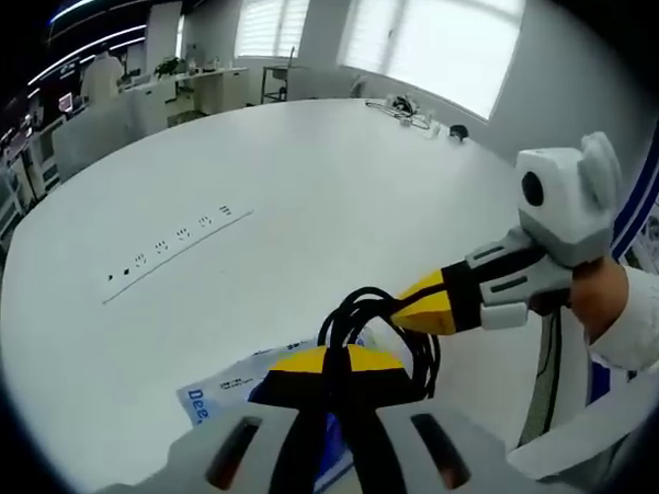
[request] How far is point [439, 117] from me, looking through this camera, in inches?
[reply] 68.0
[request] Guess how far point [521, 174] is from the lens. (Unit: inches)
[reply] 4.3
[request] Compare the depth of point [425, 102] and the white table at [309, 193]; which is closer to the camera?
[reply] white table at [309, 193]
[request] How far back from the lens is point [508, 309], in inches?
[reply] 4.0
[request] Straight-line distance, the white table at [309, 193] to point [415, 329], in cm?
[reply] 34.3
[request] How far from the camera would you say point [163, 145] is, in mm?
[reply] 510
